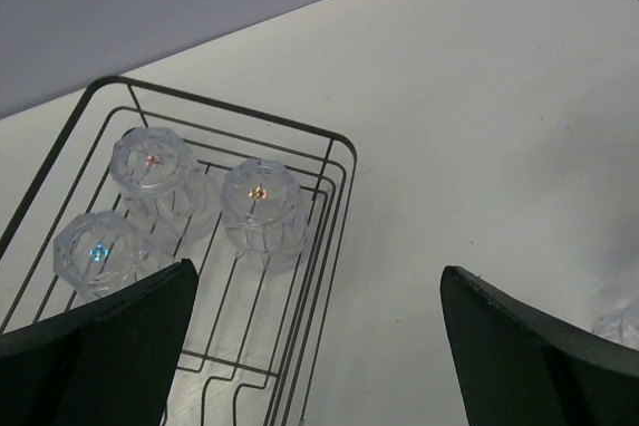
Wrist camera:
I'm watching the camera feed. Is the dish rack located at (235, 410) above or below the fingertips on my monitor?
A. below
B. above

A

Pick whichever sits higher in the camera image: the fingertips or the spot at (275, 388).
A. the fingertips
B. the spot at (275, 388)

A

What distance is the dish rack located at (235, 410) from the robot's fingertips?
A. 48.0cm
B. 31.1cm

B

